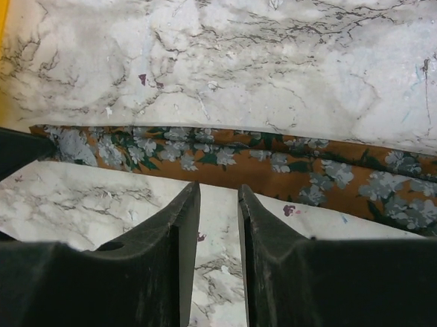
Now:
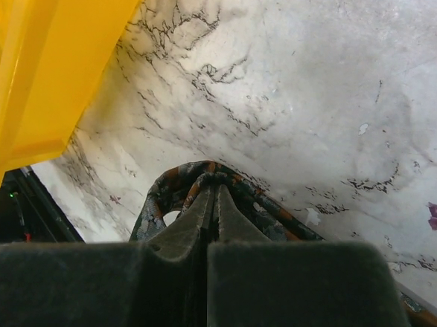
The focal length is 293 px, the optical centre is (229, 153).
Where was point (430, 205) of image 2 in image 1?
[139, 76]
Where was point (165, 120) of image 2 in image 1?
[32, 105]
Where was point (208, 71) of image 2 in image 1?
[43, 66]
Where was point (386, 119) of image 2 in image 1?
[112, 50]
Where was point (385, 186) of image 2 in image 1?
[124, 78]
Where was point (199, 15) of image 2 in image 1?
[30, 41]
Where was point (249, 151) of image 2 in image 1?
[74, 96]
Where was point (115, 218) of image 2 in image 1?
[23, 194]
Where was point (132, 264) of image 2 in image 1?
on the gripper
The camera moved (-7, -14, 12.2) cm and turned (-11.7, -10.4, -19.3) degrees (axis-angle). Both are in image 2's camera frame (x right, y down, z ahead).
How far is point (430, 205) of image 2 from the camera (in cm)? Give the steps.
Match in image 1: (139, 76)
Lens distortion: small
Corrected for the turn = (139, 76) rotated by (11.7, 10.4, 19.3) degrees = (231, -7)
Disparity in y = -7 − 205 = -212 px
Pixels from centre = -7 − 153 = -160 px
Depth = (focal length × move down − pixels from centre × move ahead) ÷ disparity = (293 × (-14) − (-160) × 12.2) ÷ (-212) = (-4102 − (-1952)) ÷ (-212) = -2150 ÷ (-212) = 10.1 cm
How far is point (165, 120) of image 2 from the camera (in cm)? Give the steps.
Match in image 1: (32, 105)
Lens distortion: small
Corrected for the turn = (32, 105) rotated by (11.7, 10.4, 19.3) degrees = (125, -5)
Disparity in y = -5 − 120 = -125 px
Pixels from centre = -5 − 153 = -158 px
Depth = (focal length × move down − pixels from centre × move ahead) ÷ disparity = (293 × (-14) − (-158) × 12.2) ÷ (-125) = (-4102 − (-1927.6)) ÷ (-125) = -2174.4 ÷ (-125) = 17.4 cm
